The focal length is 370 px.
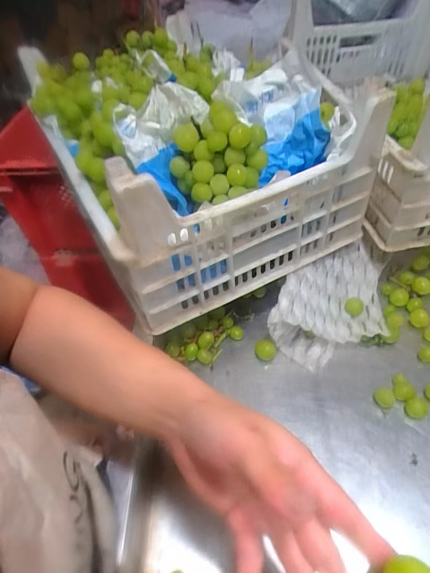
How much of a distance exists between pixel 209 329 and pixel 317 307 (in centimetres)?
17.1

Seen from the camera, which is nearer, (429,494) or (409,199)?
(429,494)

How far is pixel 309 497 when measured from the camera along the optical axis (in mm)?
207

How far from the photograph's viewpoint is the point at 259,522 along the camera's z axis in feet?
0.73

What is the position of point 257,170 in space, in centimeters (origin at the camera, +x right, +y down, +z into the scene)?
(5.7, -15.4, 49.1)

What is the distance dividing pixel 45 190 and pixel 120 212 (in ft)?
2.51

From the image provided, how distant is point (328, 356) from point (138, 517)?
12.81 inches

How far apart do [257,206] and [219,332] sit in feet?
0.74

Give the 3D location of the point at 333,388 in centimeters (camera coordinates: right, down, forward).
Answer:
(16.4, 14.1, 51.2)

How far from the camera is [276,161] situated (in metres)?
0.57

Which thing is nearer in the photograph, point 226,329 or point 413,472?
point 413,472

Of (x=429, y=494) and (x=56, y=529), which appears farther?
(x=429, y=494)

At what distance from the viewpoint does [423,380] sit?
518 mm

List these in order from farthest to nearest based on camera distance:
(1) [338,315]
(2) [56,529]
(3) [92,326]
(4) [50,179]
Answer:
(4) [50,179] → (1) [338,315] → (3) [92,326] → (2) [56,529]

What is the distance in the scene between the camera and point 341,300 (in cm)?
58.5

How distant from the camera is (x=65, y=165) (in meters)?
0.56

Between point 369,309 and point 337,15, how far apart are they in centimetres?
88.7

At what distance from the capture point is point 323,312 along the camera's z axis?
555 mm

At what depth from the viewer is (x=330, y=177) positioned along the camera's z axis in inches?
19.05

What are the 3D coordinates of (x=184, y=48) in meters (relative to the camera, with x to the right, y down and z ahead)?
(-0.061, -0.476, 0.740)

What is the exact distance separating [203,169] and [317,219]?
0.18 metres

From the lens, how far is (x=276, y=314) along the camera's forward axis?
0.51 metres

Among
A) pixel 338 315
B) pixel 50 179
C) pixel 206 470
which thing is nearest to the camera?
pixel 206 470
